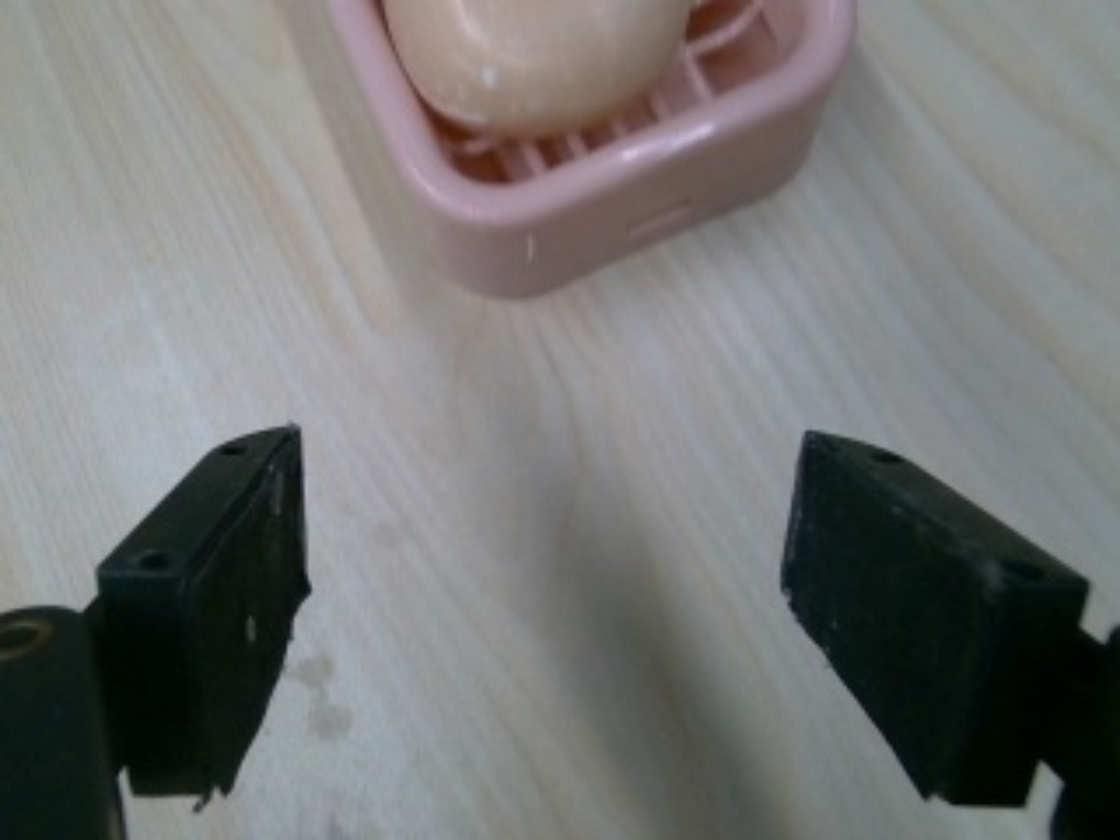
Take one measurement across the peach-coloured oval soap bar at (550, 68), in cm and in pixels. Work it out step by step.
Actual span: about 4.5 cm
Endpoints: (404, 68), (663, 68)
Apparent span = 663 - 404 = 259 px
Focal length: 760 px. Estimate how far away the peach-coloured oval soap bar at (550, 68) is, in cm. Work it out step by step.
Depth = focal length * actual span / apparent span = 760 * 4.5 / 259 = 13.2 cm
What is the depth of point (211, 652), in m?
0.067
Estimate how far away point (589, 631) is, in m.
0.147
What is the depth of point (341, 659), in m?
0.153
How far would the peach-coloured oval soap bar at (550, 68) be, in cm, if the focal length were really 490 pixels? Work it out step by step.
Depth = focal length * actual span / apparent span = 490 * 4.5 / 259 = 8.5 cm
